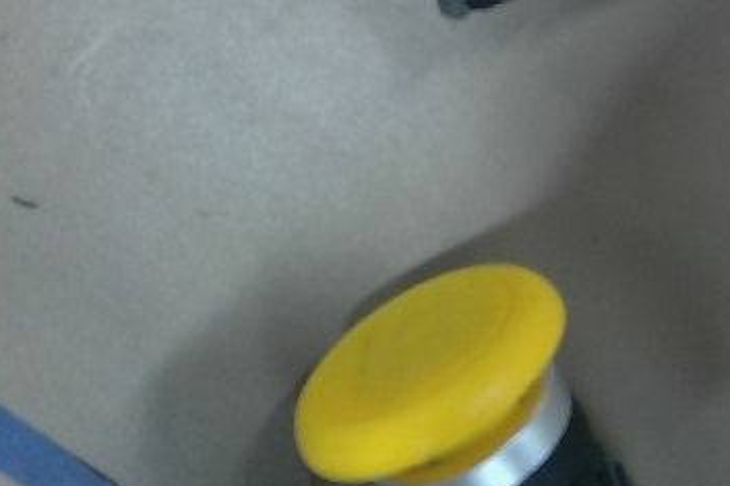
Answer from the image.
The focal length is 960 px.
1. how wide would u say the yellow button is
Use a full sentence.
The physical width of the yellow button comes out to 3.6 cm.
